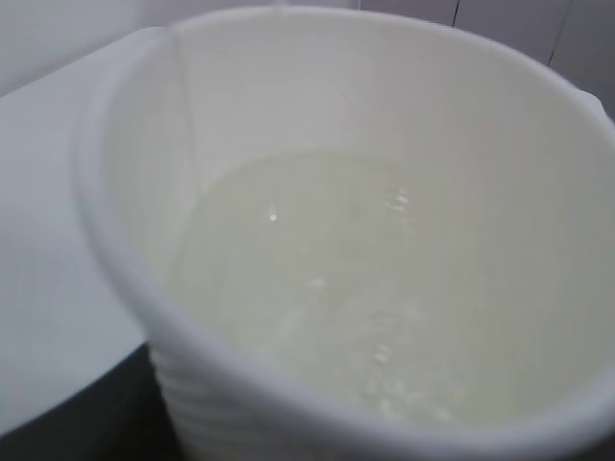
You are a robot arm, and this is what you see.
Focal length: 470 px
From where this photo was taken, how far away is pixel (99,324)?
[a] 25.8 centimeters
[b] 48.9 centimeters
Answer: a
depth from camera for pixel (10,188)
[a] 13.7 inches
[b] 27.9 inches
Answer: a
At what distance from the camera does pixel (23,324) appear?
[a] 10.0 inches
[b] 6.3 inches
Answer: a
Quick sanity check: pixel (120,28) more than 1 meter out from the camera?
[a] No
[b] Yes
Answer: a
